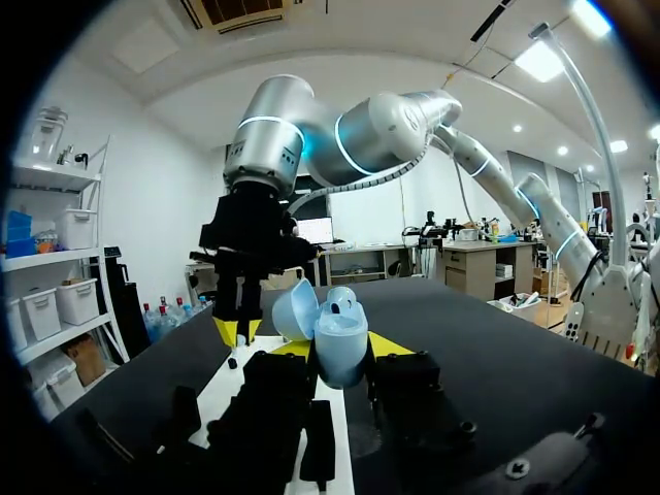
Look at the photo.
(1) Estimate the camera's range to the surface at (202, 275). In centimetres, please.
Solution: around 244.4 centimetres
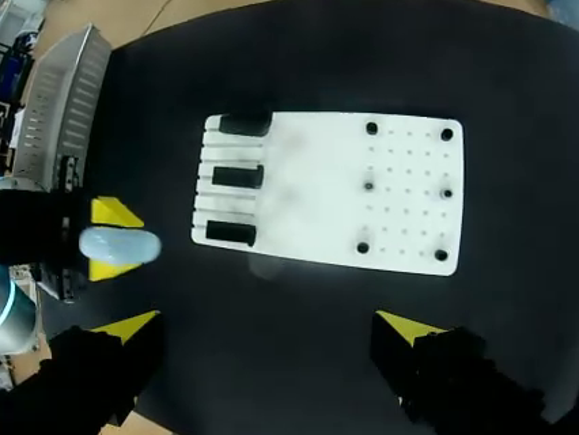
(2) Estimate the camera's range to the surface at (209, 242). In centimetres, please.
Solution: around 32.7 centimetres
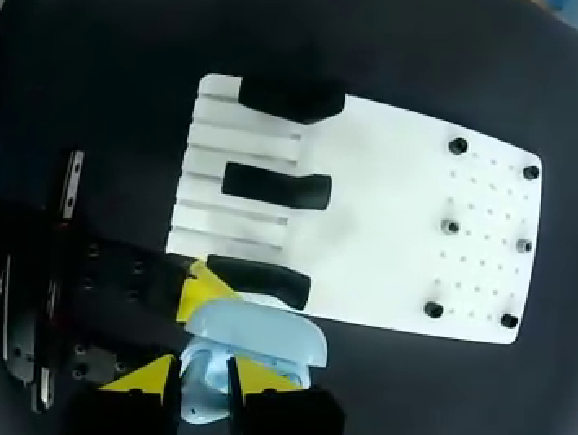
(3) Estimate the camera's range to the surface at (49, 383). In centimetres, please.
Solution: around 12.2 centimetres
